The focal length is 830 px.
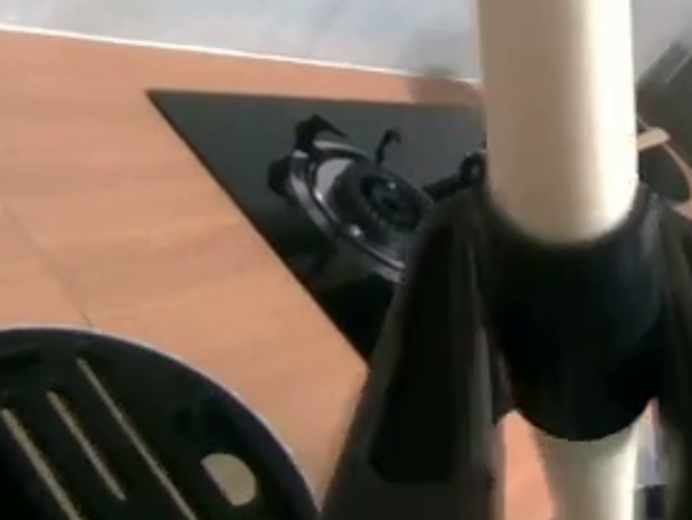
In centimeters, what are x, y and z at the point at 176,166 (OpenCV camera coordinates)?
(-12.5, -7.2, 66.7)

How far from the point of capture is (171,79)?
75.1 centimetres

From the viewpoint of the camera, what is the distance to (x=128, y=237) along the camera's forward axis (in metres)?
0.590

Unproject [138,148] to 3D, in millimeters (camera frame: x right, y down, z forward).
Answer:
(-150, -84, 659)

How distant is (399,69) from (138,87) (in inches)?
16.40

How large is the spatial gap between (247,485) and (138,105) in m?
0.492

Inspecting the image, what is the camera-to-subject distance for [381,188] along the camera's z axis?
0.741 m

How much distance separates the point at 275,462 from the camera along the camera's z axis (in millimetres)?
273

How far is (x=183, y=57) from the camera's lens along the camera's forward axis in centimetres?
79.2

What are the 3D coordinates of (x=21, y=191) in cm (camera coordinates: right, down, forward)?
(-20.0, -4.3, 57.1)

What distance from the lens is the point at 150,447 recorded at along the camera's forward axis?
24.7cm

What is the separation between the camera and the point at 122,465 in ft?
0.782

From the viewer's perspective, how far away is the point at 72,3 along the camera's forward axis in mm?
706

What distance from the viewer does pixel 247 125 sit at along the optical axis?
2.490 ft
